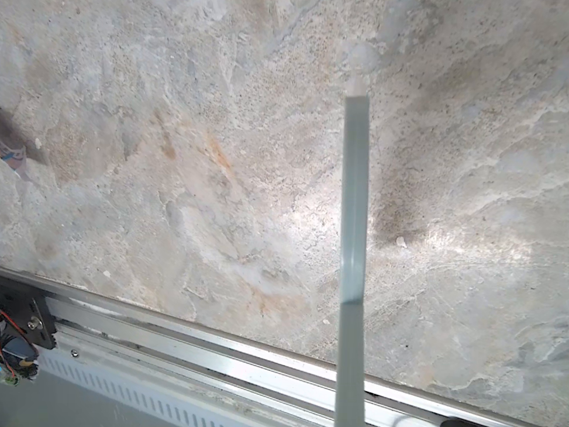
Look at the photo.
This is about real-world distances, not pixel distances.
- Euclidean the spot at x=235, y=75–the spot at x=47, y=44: 0.154 m
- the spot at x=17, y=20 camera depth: 0.324 m
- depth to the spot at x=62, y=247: 0.399 m
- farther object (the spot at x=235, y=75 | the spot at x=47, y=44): the spot at x=47, y=44
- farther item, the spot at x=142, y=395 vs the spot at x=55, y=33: the spot at x=142, y=395
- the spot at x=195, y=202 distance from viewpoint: 0.298 m
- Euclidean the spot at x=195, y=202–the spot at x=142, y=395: 0.233 m
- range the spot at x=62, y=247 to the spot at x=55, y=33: 0.177 m
